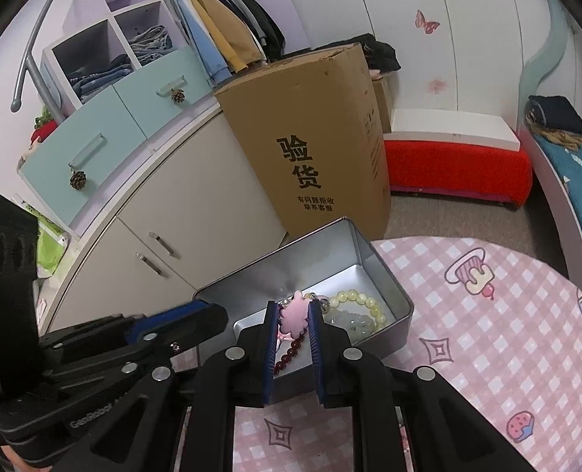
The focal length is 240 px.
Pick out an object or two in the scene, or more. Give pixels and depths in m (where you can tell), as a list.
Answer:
- dark red bead bracelet (289, 357)
- pink charm (295, 316): 0.123 m
- open metal tin (332, 244): 0.196 m
- tall cardboard box (312, 142): 0.709 m
- pale yellow-green bead bracelet (367, 302)
- tablecloth (488, 337): 0.132 m

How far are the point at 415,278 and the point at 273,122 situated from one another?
0.661 metres

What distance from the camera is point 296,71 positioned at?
20.56 inches

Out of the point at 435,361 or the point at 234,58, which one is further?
the point at 234,58

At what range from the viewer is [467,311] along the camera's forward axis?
15.5cm

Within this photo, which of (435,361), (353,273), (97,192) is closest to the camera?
(435,361)

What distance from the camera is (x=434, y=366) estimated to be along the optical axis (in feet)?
0.460

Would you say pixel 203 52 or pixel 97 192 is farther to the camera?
pixel 203 52

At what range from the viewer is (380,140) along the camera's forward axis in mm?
835

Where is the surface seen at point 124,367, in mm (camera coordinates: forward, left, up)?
(65, 64, -49)

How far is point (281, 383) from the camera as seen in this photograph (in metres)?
0.126

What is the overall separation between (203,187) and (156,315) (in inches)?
27.11

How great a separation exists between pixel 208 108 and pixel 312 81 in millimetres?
483

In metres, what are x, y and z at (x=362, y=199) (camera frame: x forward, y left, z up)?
(0.813, -0.250, 0.130)

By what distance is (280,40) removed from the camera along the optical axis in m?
0.906

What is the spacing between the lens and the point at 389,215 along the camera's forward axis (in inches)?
44.55

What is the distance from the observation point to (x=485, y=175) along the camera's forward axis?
2.647ft

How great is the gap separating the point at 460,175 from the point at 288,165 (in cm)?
78.2
